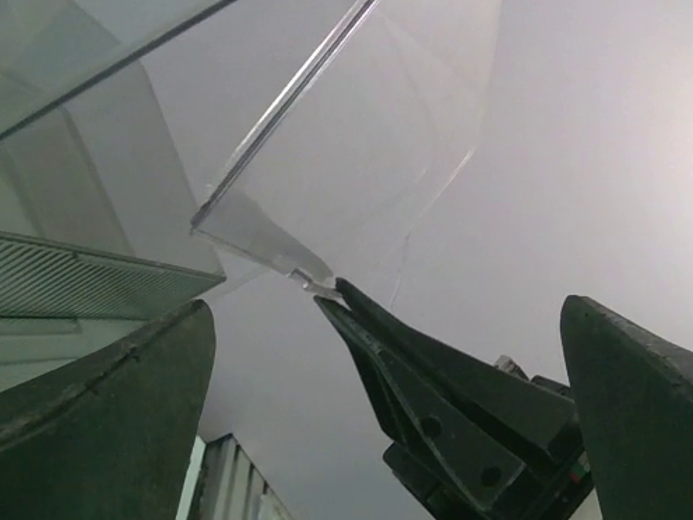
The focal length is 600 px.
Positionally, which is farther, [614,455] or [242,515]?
[242,515]

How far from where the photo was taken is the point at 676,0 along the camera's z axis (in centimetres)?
53.0

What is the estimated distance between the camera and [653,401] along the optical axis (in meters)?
0.094

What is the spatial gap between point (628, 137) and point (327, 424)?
443mm

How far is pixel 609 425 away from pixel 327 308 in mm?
163

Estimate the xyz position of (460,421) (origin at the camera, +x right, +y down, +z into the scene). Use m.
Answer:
(0.042, 0.060, 0.222)

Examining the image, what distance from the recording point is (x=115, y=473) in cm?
10.2

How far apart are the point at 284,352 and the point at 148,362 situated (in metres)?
0.540

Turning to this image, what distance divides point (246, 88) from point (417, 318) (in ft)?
0.942

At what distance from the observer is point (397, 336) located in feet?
0.815

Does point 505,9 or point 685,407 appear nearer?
point 685,407

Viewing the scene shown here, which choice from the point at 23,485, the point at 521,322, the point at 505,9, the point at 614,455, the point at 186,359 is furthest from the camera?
the point at 521,322

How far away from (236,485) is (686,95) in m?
0.603

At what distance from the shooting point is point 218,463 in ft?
2.082

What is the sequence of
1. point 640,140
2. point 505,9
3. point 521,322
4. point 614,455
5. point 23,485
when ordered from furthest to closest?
point 521,322 > point 640,140 > point 505,9 > point 614,455 > point 23,485

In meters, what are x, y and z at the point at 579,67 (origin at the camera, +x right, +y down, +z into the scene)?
(0.222, -0.183, 0.549)

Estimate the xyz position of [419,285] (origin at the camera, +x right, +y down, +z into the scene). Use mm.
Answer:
(78, 27, 625)

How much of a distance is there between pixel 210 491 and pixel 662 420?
1.871 feet

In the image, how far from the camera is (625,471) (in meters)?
0.107

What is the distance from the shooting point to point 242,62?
53.7cm

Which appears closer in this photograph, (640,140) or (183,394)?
(183,394)

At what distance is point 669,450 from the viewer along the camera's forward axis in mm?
89

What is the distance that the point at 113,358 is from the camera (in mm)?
107
